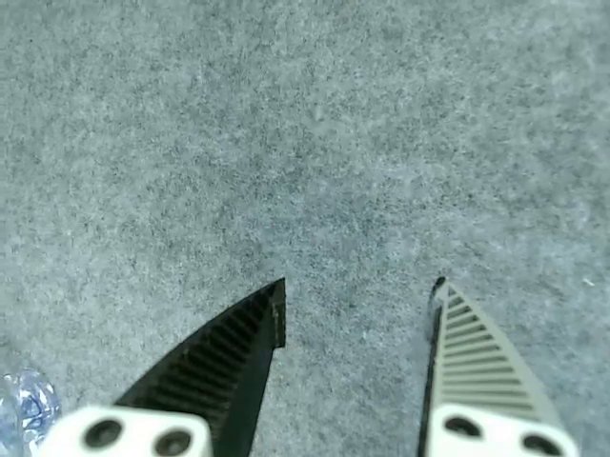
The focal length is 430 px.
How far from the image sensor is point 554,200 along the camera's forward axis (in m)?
0.135

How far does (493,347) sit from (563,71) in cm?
9.1

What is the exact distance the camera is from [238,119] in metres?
0.187

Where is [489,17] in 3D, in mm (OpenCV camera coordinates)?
(61, -69, 141)

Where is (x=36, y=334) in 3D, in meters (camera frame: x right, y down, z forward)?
(-0.158, 0.062, 0.254)

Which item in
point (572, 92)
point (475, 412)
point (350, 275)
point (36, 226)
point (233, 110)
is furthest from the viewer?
point (36, 226)

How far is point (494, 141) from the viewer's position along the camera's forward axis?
14.2 centimetres

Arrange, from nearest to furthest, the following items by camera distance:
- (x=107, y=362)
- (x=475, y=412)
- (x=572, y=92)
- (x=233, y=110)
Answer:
1. (x=475, y=412)
2. (x=572, y=92)
3. (x=233, y=110)
4. (x=107, y=362)

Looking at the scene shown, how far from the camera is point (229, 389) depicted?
89 mm

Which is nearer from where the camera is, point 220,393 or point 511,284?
point 220,393

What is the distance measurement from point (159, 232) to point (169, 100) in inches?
2.48

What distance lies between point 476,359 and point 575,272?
0.064 meters

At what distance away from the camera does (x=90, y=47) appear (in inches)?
8.90

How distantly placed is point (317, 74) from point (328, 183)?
4.3cm

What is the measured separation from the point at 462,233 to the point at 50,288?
0.741 ft

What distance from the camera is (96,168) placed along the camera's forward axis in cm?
22.8

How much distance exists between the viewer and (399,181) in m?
0.156

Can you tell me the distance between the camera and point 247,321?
0.114 meters

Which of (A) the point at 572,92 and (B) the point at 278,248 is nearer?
(A) the point at 572,92

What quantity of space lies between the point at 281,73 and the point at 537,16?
92 mm

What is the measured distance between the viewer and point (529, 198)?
0.452ft

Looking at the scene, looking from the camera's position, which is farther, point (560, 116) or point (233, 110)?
point (233, 110)

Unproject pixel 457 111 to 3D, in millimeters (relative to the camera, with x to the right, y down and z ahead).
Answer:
(52, -40, 147)
